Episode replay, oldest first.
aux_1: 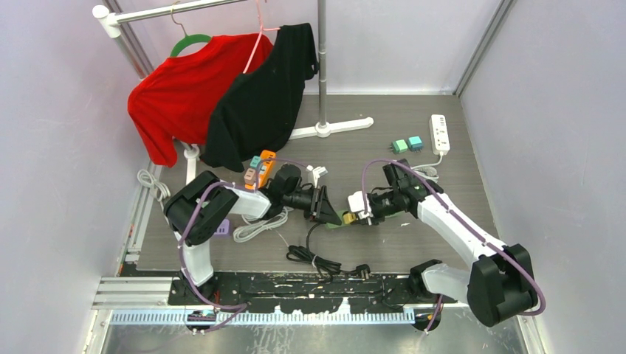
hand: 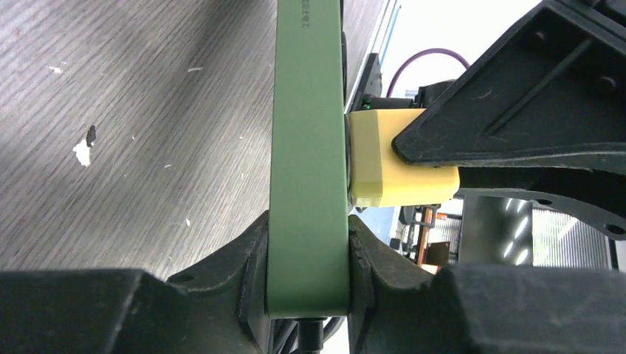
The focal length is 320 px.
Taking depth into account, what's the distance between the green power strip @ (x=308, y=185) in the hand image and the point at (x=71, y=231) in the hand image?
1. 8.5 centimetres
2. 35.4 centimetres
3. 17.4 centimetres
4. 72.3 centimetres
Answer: 1
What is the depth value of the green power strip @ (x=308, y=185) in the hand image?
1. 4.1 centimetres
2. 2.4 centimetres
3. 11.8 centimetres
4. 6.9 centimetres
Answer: 3
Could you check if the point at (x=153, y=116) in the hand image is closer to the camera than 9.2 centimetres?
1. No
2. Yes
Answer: 1
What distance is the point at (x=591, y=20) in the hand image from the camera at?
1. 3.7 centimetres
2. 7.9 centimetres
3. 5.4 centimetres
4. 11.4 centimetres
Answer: 4
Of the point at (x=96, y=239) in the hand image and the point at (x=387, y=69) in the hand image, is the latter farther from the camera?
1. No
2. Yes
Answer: 2
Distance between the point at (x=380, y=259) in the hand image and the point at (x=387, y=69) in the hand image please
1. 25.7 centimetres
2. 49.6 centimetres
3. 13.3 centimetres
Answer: 2
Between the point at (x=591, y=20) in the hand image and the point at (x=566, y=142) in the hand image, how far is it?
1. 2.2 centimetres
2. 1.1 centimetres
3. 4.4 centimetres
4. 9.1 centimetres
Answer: 3
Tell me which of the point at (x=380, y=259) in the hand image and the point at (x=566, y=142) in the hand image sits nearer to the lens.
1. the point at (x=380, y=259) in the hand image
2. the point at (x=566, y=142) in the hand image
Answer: 1
